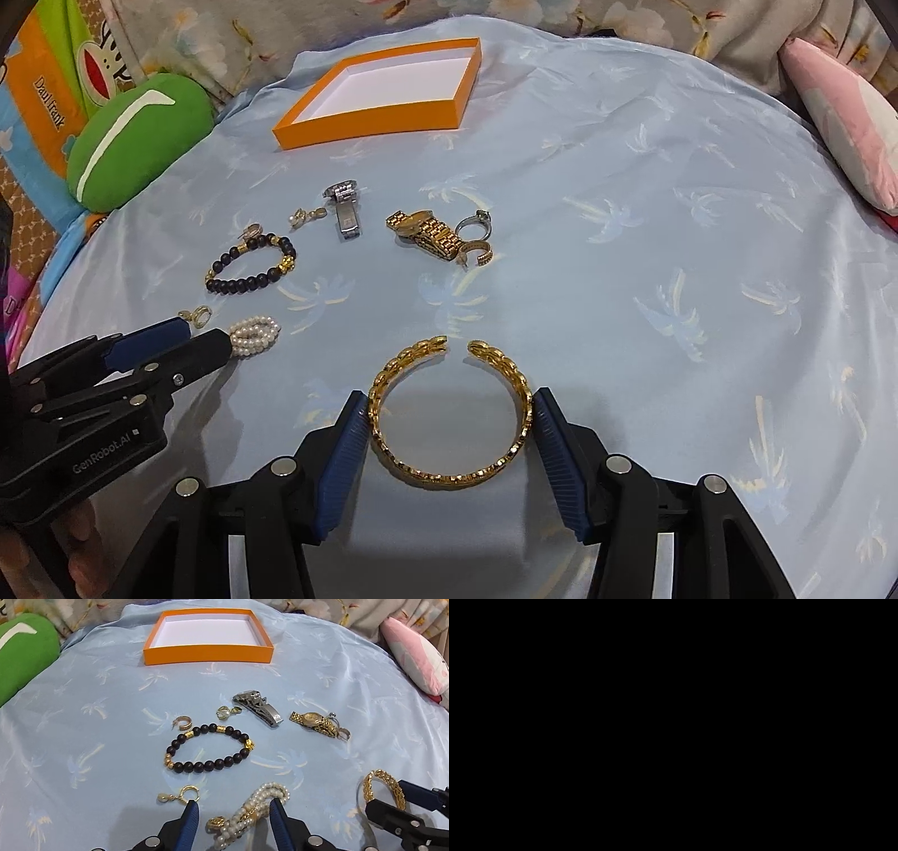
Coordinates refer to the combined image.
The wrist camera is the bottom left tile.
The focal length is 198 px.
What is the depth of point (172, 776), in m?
0.149
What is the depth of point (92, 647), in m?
0.319
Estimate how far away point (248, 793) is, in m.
0.146
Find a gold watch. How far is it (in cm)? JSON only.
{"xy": [317, 723], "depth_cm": 19.3}
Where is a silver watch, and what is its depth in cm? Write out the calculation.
Position in the image: (258, 704)
Opposite edges: (253, 714), (265, 697)
Size in the image = √((265 - 253)² + (714 - 697)²) = 21 px
Real size ≈ 2.2 cm
Distance from the camera = focal length × real size / size in the image = 198 × 2.2 / 21 = 20.7 cm
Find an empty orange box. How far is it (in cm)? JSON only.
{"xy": [207, 635], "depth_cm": 35.8}
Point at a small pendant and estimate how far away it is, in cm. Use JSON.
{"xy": [228, 711], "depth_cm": 20.1}
